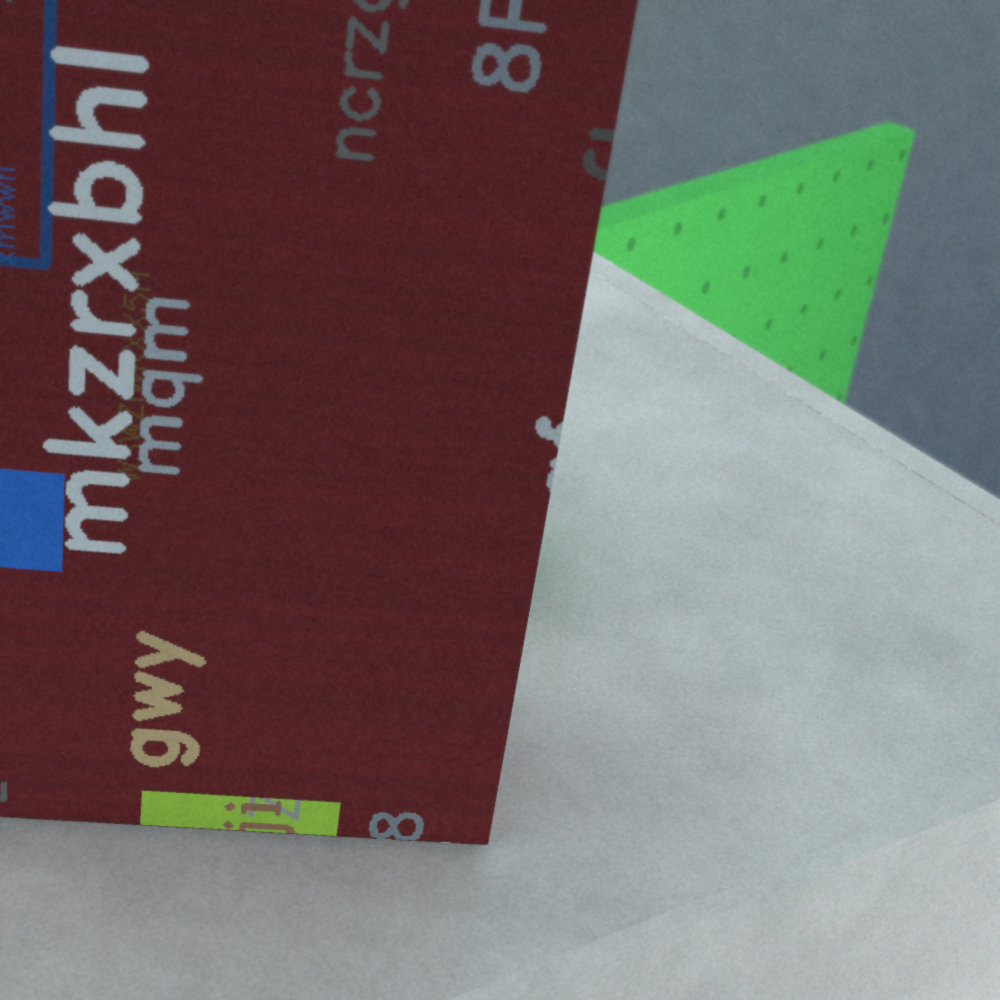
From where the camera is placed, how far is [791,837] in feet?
0.919

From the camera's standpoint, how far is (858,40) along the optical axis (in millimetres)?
2725

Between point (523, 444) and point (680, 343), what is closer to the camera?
point (523, 444)

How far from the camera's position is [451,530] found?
0.785 feet

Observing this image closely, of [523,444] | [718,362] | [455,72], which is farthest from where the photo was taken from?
[718,362]

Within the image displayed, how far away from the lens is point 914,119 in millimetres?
2813

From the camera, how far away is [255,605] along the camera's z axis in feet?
0.796

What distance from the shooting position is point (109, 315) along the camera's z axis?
220 mm

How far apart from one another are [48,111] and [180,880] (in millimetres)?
110

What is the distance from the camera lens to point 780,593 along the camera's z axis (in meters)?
0.348

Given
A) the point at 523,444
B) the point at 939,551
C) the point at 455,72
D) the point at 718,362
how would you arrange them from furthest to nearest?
the point at 718,362 → the point at 939,551 → the point at 523,444 → the point at 455,72

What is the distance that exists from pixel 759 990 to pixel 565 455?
14.2cm

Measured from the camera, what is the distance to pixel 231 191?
8.40 inches

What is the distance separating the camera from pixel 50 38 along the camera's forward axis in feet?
0.665

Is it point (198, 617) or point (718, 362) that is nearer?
point (198, 617)

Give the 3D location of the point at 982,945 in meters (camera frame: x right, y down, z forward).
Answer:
(0.089, 0.082, 0.322)

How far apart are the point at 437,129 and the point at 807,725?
0.143 meters

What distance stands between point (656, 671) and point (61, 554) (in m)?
0.121

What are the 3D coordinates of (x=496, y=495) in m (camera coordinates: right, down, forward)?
(0.000, -0.001, 0.237)

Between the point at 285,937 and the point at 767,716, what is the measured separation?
0.103 meters

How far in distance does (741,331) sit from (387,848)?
0.849 metres

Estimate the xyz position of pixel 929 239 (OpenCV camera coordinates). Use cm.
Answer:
(71.9, -43.6, 293.0)

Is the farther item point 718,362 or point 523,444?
point 718,362
